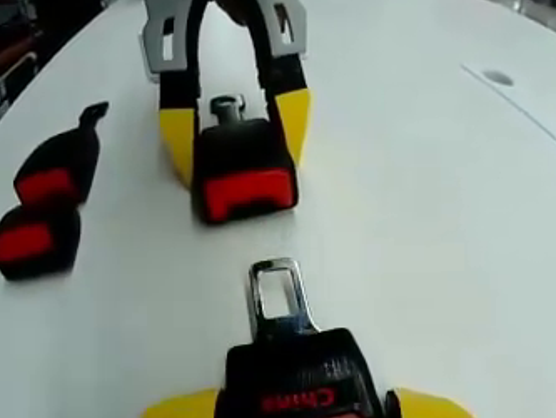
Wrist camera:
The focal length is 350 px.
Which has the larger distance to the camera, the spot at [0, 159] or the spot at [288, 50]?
the spot at [0, 159]

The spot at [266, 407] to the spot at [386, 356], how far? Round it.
6 cm

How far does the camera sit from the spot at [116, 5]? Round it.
91 cm

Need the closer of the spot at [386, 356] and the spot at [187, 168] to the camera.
the spot at [386, 356]

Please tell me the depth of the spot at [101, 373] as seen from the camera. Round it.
13 cm

